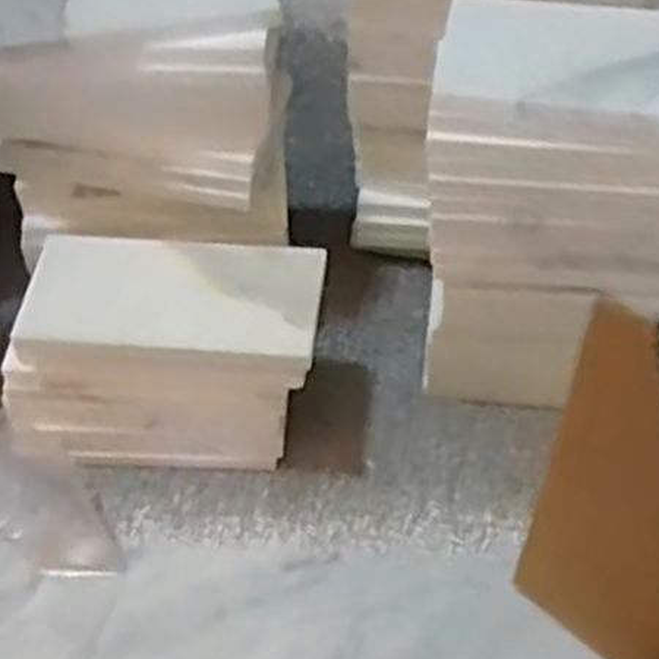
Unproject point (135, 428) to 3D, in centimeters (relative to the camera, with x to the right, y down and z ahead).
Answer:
(-10.7, 5.5, 57.0)

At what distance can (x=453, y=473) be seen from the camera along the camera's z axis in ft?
1.917

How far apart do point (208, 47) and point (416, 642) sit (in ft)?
0.998

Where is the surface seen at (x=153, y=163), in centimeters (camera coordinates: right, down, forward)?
(-9.6, -8.8, 58.7)

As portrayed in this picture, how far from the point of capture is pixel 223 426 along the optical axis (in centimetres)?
56.6

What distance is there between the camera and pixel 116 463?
0.578 m

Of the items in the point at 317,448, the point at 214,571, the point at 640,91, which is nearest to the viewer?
the point at 640,91

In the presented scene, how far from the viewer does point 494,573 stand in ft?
1.732

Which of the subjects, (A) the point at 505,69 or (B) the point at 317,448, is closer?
(A) the point at 505,69

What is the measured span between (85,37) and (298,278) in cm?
15.4

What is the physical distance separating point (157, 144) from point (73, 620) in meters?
0.253

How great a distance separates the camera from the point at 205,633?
50.6 centimetres

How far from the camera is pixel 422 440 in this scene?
60.0 cm

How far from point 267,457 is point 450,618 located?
136mm

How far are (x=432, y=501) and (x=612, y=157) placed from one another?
0.653 feet

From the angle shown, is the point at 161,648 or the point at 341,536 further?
the point at 341,536

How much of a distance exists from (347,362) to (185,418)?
0.118 meters

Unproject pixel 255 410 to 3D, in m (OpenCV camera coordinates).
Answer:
(-0.039, 0.044, 0.553)

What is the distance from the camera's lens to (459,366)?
0.610 metres

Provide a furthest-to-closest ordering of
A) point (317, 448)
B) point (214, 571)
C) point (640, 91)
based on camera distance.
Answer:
point (317, 448) → point (214, 571) → point (640, 91)

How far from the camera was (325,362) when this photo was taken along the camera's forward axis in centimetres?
63.6

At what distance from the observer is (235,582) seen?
0.527 m

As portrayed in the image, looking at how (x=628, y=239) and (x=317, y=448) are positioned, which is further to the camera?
(x=317, y=448)
